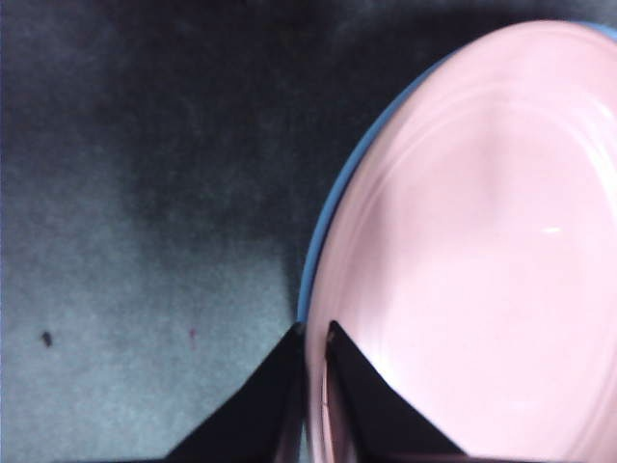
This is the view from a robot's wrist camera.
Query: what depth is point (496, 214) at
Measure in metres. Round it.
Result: 0.17 metres
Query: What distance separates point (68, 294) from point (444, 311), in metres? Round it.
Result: 0.13 metres
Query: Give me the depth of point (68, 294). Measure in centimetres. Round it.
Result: 14 centimetres
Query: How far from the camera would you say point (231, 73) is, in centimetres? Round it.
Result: 14 centimetres
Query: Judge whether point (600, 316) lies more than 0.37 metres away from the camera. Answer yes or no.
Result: No
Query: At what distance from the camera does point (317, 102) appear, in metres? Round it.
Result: 0.15 metres
